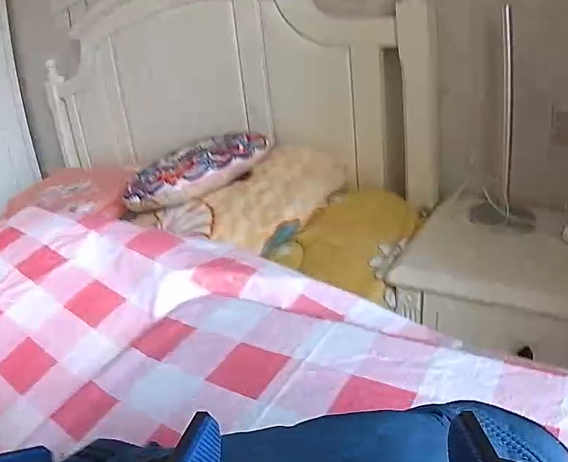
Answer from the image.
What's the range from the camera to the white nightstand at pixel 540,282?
It's roughly 63.8 centimeters from the lens.

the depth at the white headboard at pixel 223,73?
Somewhere near 121.6 centimeters.

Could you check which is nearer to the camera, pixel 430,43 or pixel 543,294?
That's pixel 543,294.

